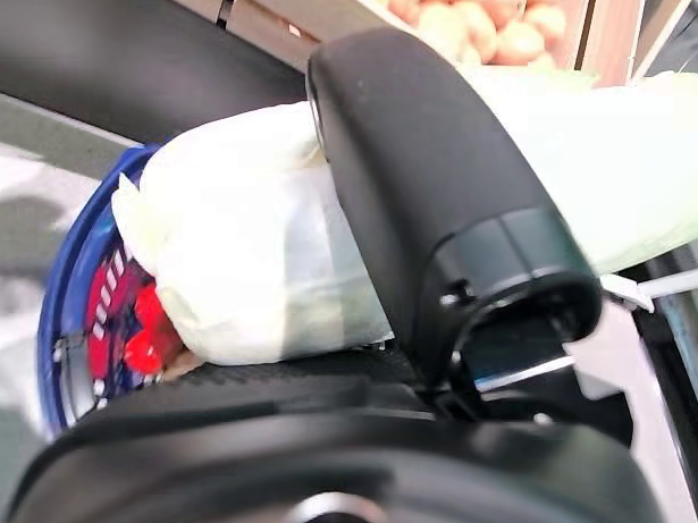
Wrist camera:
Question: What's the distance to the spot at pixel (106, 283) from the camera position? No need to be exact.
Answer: about 23cm

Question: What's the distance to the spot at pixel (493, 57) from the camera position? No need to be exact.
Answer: about 42cm

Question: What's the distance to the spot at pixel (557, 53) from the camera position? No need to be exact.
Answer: about 47cm

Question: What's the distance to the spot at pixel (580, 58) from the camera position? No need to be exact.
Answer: about 45cm

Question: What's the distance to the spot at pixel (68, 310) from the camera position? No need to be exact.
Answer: about 20cm

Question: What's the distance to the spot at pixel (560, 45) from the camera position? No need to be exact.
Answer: about 47cm

